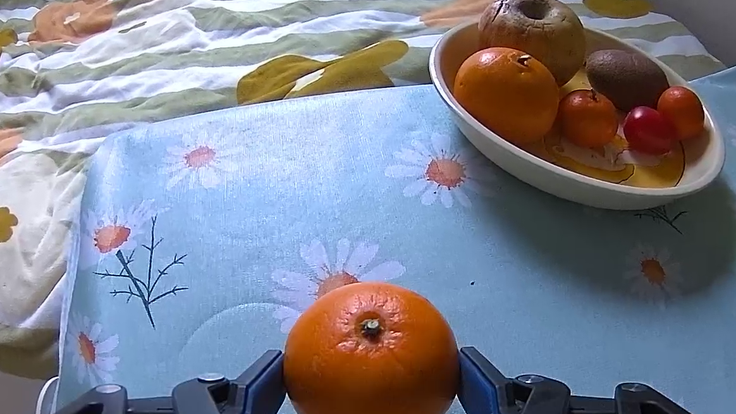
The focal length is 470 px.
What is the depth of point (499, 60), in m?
0.231
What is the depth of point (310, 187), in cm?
25.0
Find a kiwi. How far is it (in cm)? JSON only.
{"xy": [626, 78], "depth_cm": 27.2}
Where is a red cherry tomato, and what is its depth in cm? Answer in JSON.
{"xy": [648, 132], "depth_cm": 25.0}
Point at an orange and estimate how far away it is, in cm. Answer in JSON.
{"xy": [370, 354], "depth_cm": 12.6}
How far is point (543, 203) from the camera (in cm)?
24.3
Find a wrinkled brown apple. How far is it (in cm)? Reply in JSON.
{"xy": [535, 23], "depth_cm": 25.3}
